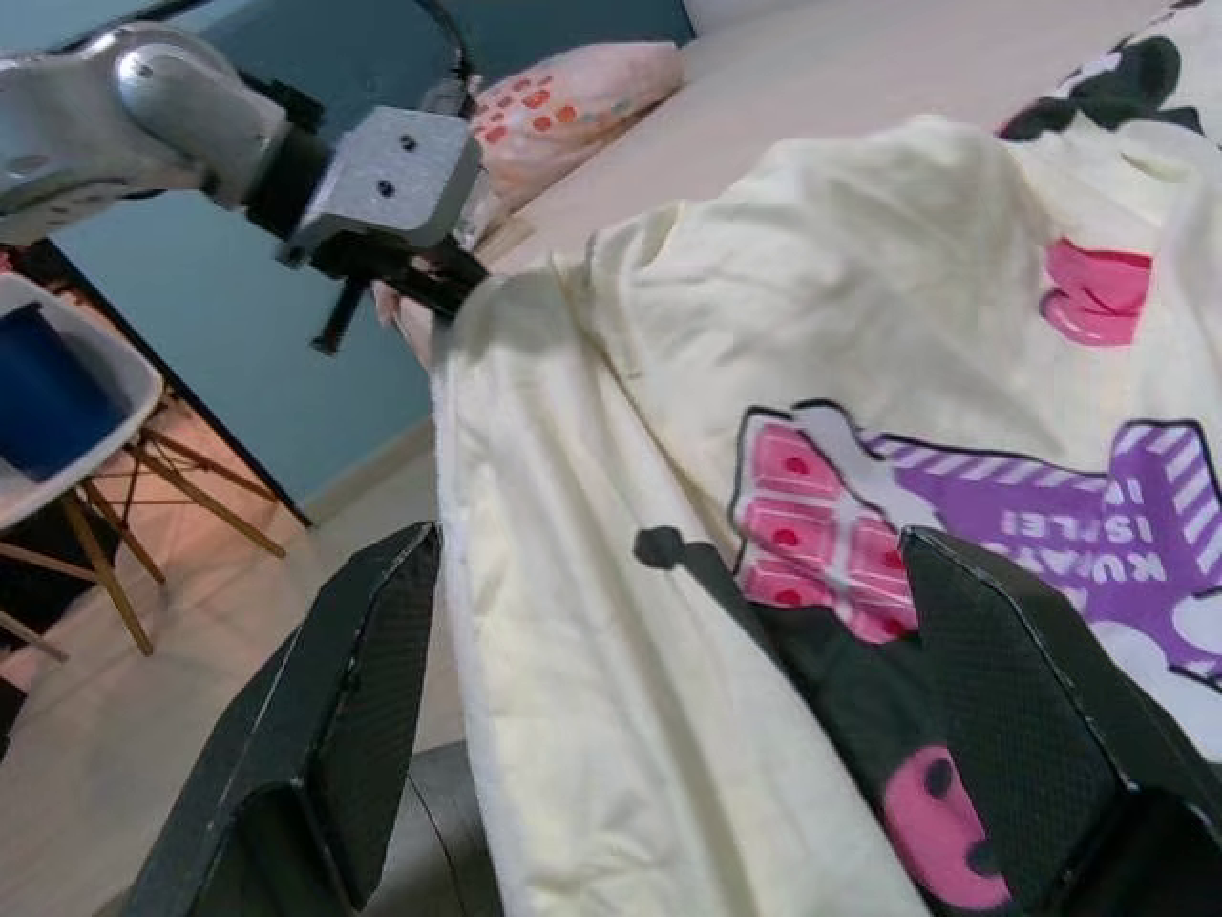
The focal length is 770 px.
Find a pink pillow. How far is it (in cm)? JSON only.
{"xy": [548, 115], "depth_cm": 118.9}
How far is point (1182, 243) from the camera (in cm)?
29.5
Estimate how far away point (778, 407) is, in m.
0.290
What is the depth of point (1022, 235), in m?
0.344
